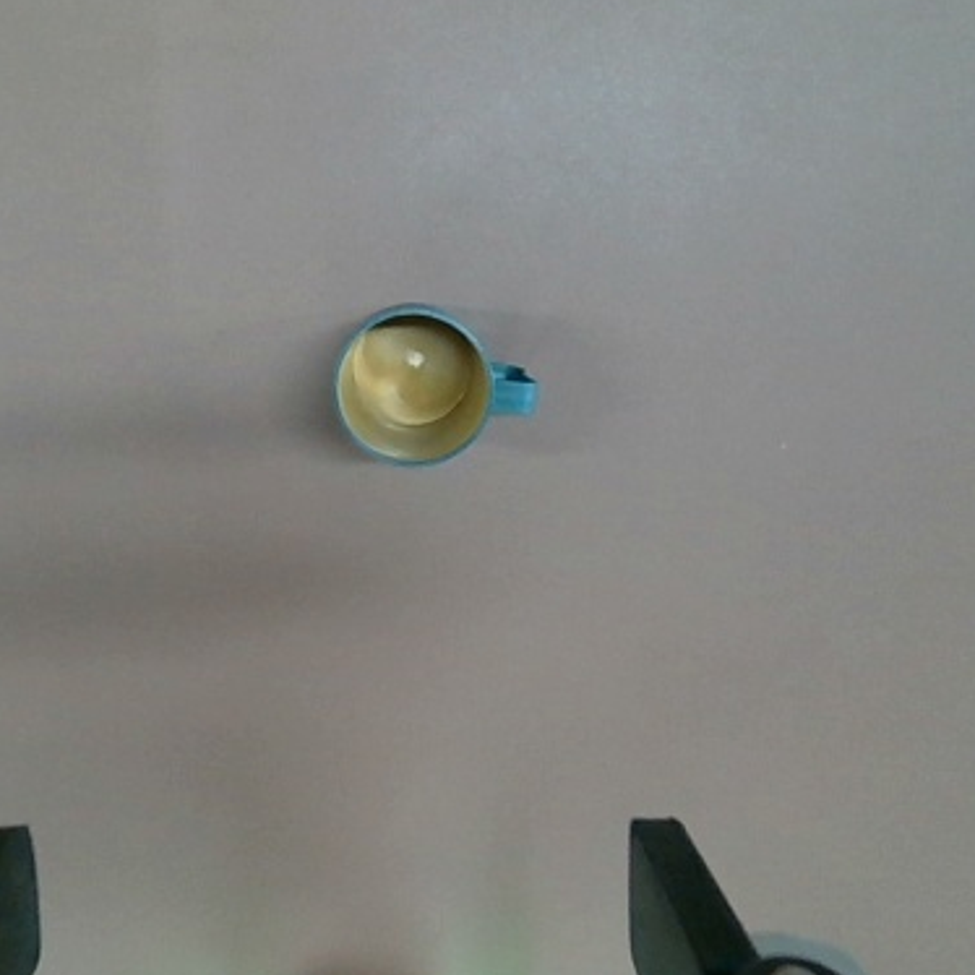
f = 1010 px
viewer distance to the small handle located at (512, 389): 0.574 meters.
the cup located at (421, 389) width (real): 0.097 meters.
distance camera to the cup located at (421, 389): 0.607 meters.
